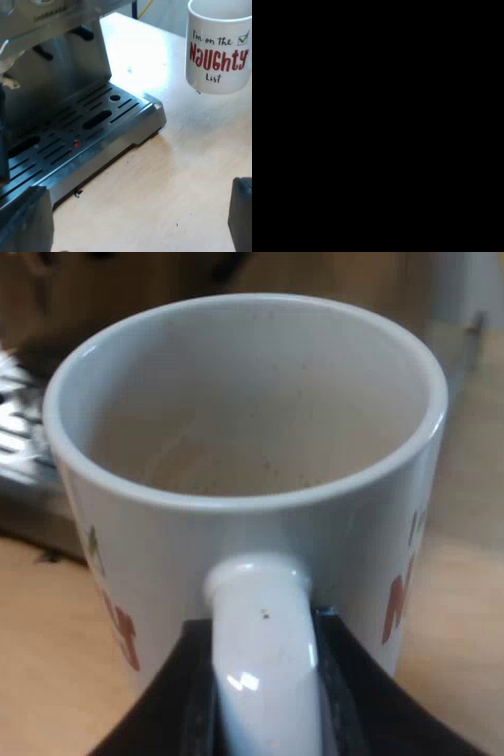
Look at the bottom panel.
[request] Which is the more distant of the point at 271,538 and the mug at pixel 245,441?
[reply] the mug at pixel 245,441
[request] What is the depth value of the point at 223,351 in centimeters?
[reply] around 16.6 centimetres
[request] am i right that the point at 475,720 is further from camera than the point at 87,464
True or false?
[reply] true
